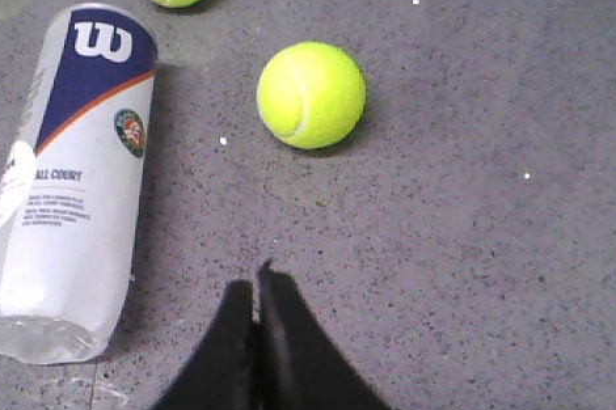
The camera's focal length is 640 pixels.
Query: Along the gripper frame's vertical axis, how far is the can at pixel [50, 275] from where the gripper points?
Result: Shift 8.5 cm down.
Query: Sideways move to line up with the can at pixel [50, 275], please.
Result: That's 9.3 cm to the left.
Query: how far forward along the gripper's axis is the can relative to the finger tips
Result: Around 15.4 cm forward.
